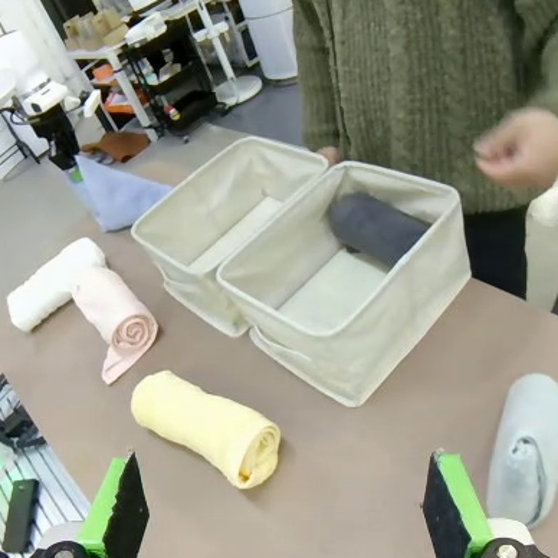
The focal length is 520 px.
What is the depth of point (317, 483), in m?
0.61
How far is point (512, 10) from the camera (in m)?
0.53
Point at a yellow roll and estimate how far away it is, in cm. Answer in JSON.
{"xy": [239, 442], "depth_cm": 57.4}
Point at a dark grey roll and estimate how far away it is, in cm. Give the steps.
Pixel: (377, 230)
Endpoints: (361, 252), (385, 203)
Size in pixels = sqrt((385 - 361)^2 + (252 - 203)^2) = 55 px
Physical size: about 8.0 cm
Depth = focal length * physical size / size in pixels = 520 * 8.0 / 55 = 75.6 cm
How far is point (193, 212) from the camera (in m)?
0.89
